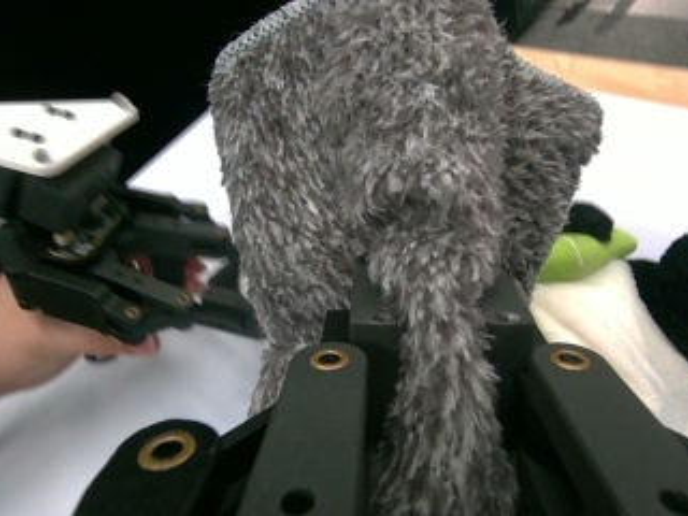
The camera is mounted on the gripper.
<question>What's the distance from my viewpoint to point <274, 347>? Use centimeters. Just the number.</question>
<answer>10.6</answer>
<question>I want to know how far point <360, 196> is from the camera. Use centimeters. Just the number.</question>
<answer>8.9</answer>
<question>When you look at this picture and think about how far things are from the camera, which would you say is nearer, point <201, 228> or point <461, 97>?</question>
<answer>point <461, 97></answer>
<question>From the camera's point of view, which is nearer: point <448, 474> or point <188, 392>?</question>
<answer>point <448, 474></answer>
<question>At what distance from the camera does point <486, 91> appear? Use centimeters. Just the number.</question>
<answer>8.5</answer>
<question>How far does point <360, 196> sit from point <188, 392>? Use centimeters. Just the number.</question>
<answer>28.3</answer>
